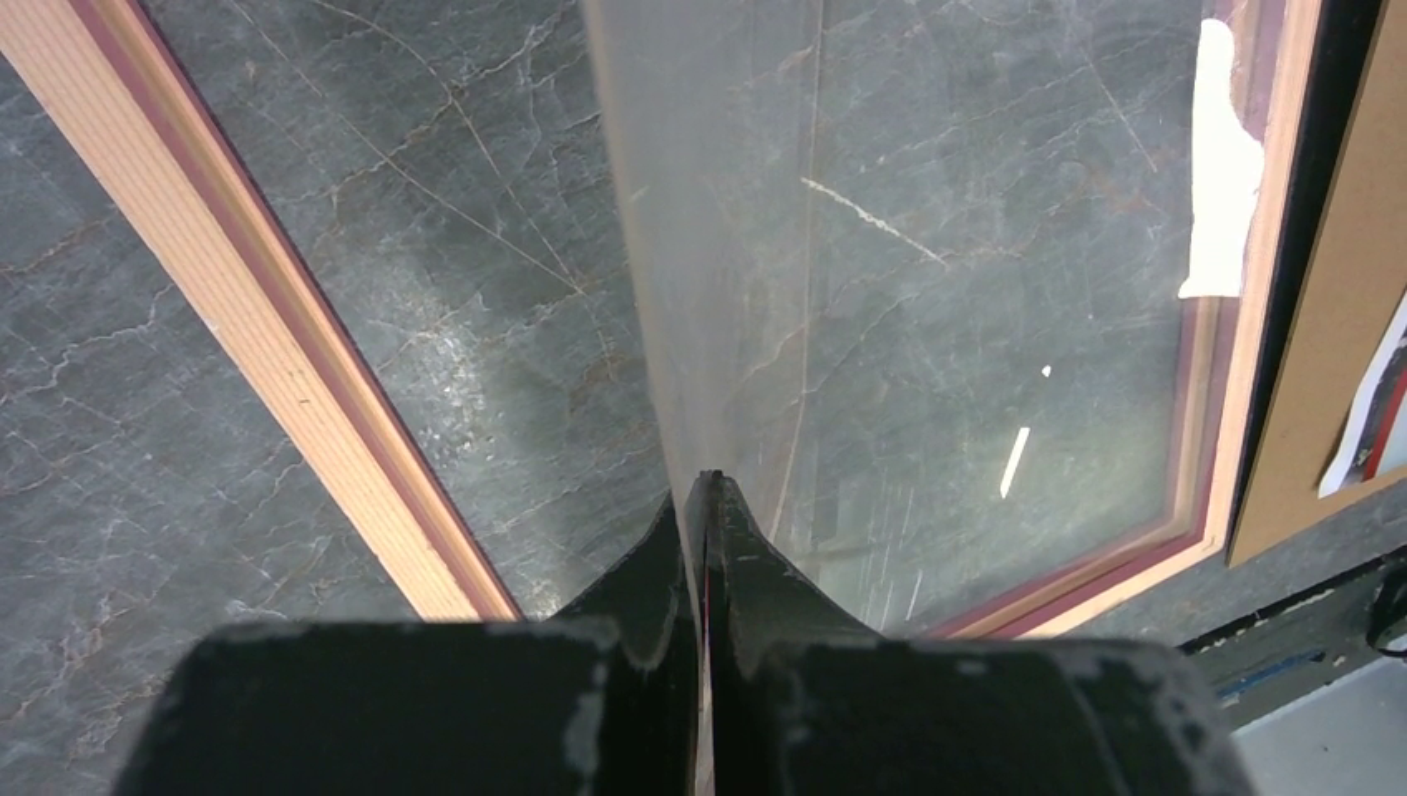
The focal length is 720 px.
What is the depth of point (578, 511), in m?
0.25
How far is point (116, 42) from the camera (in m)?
0.15
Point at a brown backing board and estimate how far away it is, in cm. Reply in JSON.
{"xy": [85, 50], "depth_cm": 15.2}
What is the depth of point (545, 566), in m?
0.25
